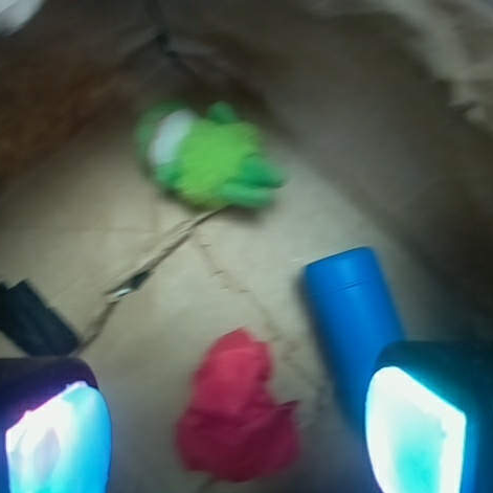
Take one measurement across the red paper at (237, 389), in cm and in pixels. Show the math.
Physical size ≈ 5.9 cm
Edge pixels: (237, 330), (237, 482)
Size in pixels = 482 - 330 = 152 px
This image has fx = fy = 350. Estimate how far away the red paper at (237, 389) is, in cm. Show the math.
Depth = focal length × physical size / size in pixels = 350 × 5.9 / 152 = 13.6 cm
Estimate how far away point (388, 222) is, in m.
0.17
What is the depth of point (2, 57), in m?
0.15
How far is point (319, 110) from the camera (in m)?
0.17
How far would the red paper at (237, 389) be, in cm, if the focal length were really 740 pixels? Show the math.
Depth = focal length × physical size / size in pixels = 740 × 5.9 / 152 = 28.7 cm
